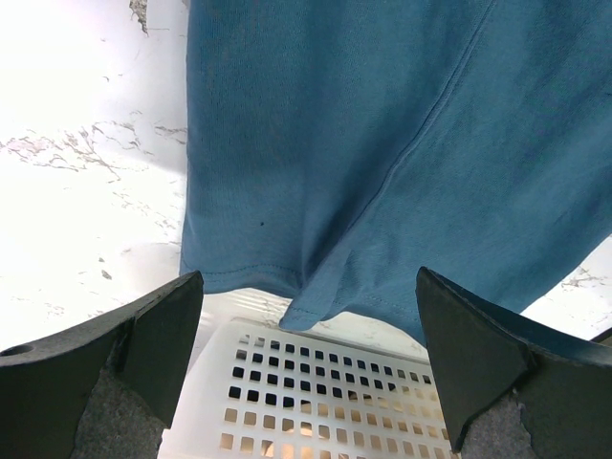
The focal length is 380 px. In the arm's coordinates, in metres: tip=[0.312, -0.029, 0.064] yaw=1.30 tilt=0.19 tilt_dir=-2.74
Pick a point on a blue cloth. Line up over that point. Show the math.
Blue cloth: pixel (375, 141)
Spot straight below the gripper: (318, 209)
Gap right in the picture ~ 0.023 m
Gap up in the picture ~ 0.036 m
Picture right, in the arm's axes = (cos(yaw), sin(yaw)) = (cos(1.30), sin(1.30)) = (0.267, 0.964)
Picture up, in the arm's axes = (-sin(yaw), cos(yaw)) = (-0.964, 0.267)
Move = gap right * picture right + gap up * picture up = 0.023 * (0.267, 0.964) + 0.036 * (-0.964, 0.267) = (-0.029, 0.032) m
Goal = tip + move = (0.312, -0.029) + (-0.029, 0.032) = (0.283, 0.003) m
Length of the move = sqrt((-0.029)**2 + 0.032**2) = 0.043 m
Already lined up (within 0.02 m)? 0.043 >= 0.02, so no
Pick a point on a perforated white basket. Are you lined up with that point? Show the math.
Perforated white basket: pixel (269, 392)
Spot straight below the gripper: (318, 209)
Gap right in the picture ~ -0.023 m
Gap up in the picture ~ -0.101 m
Picture right, in the arm's axes = (cos(yaw), sin(yaw)) = (cos(1.30), sin(1.30)) = (0.267, 0.964)
Picture up, in the arm's axes = (-sin(yaw), cos(yaw)) = (-0.964, 0.267)
Move = gap right * picture right + gap up * picture up = -0.023 * (0.267, 0.964) + (-0.101) * (-0.964, 0.267) = (0.091, -0.049) m
Goal = tip + move = (0.312, -0.029) + (0.091, -0.049) = (0.403, -0.078) m
Length of the move = sqrt(0.091**2 + (-0.049)**2) = 0.103 m
Lined up (within 0.02 m)? 0.103 >= 0.02, so no
